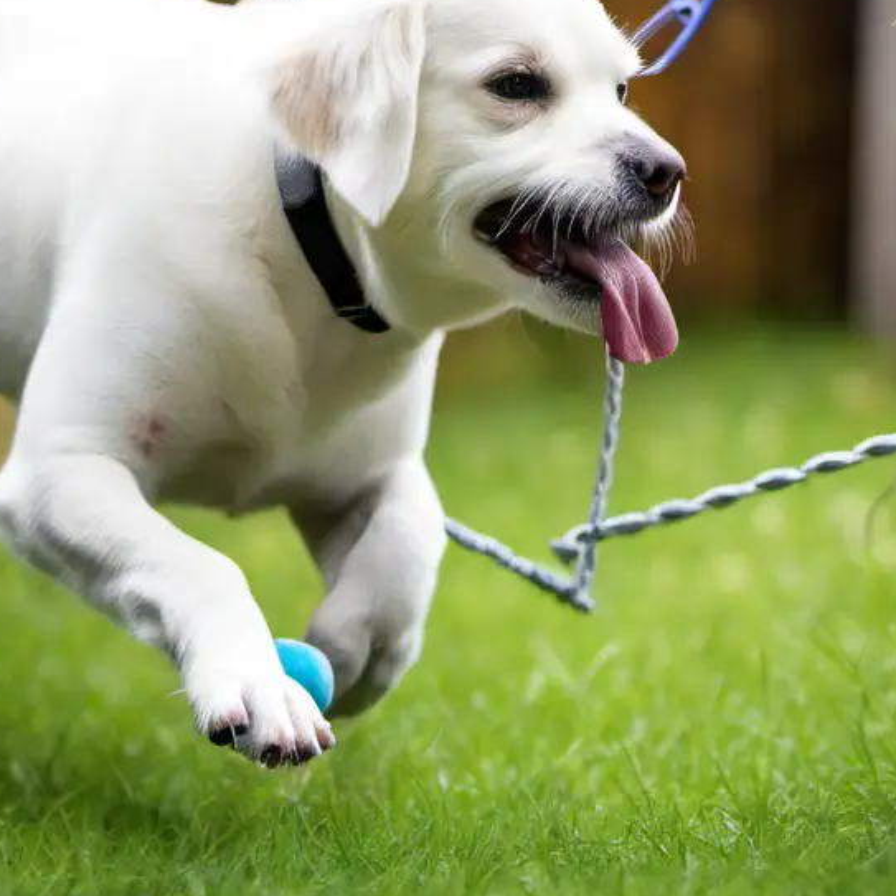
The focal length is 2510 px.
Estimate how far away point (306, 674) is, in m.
2.904
